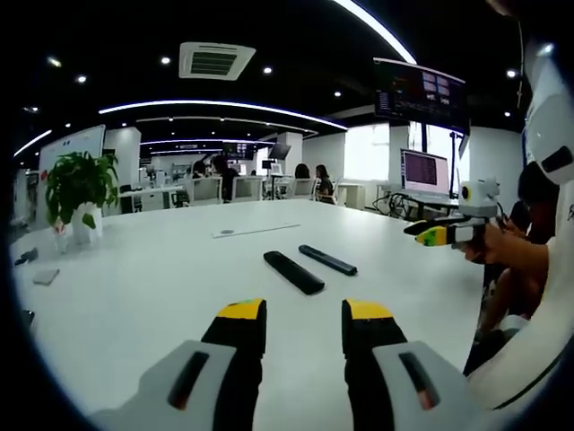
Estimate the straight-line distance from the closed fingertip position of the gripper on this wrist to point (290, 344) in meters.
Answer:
0.094

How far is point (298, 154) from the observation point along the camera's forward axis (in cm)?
623.9

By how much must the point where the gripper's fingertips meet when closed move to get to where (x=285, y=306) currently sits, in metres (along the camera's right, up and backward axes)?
(-0.018, -0.067, -0.107)

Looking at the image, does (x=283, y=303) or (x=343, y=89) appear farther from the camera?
(x=343, y=89)

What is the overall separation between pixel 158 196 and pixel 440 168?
346.1 cm

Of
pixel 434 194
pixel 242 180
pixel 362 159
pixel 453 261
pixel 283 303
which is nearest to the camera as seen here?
pixel 283 303

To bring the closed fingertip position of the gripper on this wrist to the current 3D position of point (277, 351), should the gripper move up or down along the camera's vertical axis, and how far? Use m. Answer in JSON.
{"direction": "down", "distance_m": 0.085}

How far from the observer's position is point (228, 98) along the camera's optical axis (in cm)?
333.2

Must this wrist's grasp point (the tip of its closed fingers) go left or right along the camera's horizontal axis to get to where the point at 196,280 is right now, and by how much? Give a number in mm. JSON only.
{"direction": "left", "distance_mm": 171}

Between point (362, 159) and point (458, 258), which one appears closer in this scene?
point (458, 258)

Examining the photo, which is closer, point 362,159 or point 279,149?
point 279,149

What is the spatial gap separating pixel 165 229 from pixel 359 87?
400.3cm

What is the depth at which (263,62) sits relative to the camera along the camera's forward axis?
7.290ft

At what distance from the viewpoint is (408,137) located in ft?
12.704

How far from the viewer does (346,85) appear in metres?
3.001

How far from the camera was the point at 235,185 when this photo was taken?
2425mm

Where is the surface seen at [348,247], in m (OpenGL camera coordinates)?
(0.117, -0.072, -0.453)

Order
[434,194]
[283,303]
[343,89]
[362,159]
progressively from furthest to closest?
[362,159], [343,89], [434,194], [283,303]

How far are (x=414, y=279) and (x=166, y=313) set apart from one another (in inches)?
15.86

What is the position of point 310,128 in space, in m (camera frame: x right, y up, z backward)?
(0.308, 2.880, -5.608)

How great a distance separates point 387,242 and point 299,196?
8.445ft

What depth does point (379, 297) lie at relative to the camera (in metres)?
0.248

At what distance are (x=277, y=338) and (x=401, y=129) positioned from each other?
17.161 ft

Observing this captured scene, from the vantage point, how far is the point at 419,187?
833mm

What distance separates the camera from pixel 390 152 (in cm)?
434.1

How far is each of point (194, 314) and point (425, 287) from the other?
358mm

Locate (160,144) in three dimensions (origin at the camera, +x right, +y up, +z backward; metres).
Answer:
(-4.862, 2.567, -4.816)
